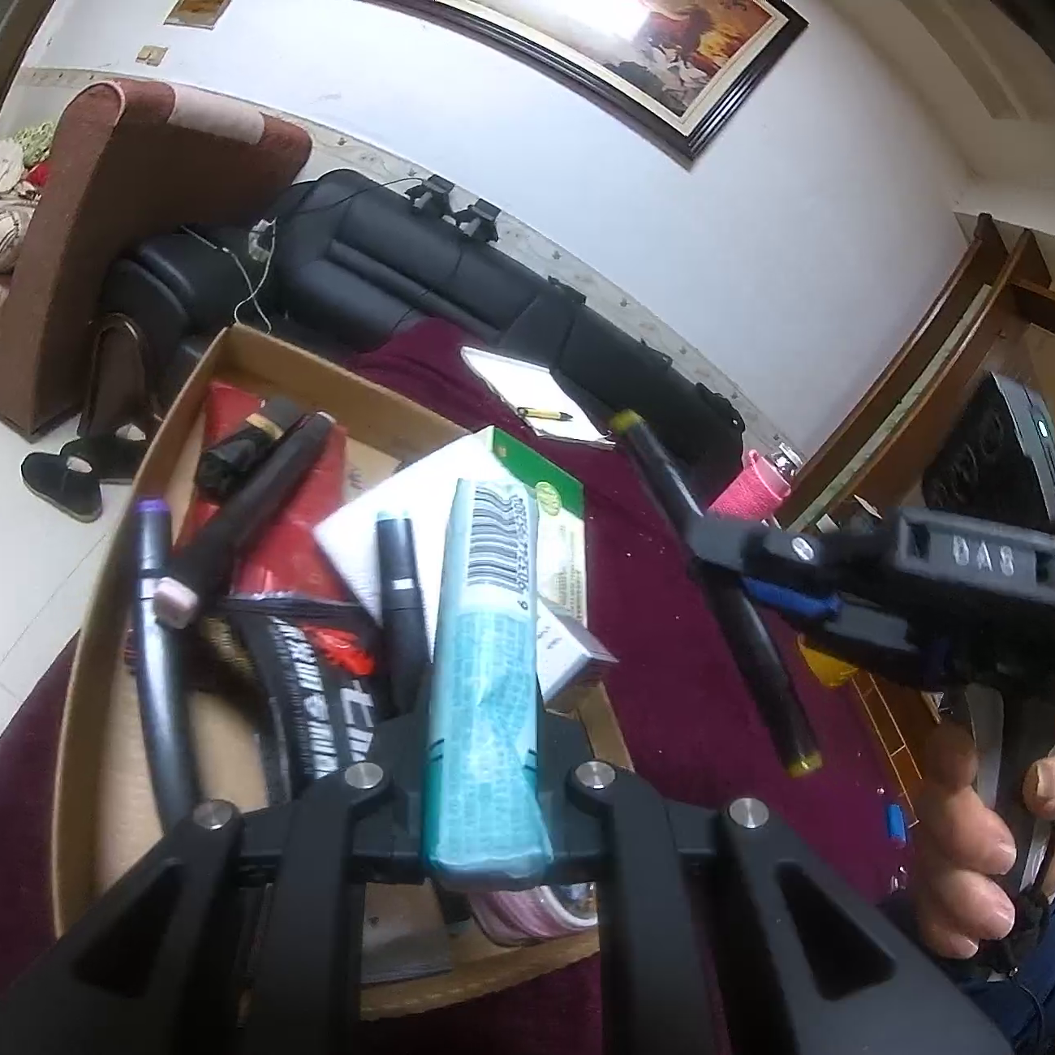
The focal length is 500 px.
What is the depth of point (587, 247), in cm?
149.5
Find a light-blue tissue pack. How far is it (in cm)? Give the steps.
Position in the image: (484, 691)
Edge pixels: (430, 687), (537, 681)
Size in pixels = √((537 - 430)² + (687 - 681)²) = 107 px
Physical size ≈ 2.1 cm
Depth = focal length · physical size / size in pixels = 500 · 2.1 / 107 = 9.8 cm
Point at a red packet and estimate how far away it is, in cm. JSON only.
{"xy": [289, 520], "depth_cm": 18.4}
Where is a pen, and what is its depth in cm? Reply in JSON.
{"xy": [544, 415], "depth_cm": 59.8}
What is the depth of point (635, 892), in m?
0.052
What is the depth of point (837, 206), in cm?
123.7
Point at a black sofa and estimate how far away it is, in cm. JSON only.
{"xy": [402, 252], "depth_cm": 128.5}
